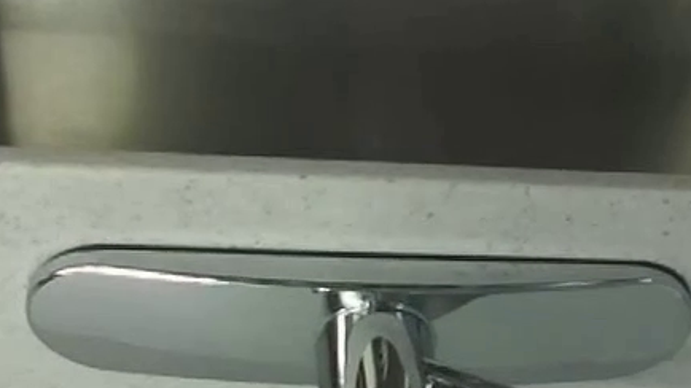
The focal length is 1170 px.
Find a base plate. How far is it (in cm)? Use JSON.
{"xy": [140, 310], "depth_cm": 43.6}
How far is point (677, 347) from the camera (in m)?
0.49
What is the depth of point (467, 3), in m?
0.54
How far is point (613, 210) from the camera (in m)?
0.44
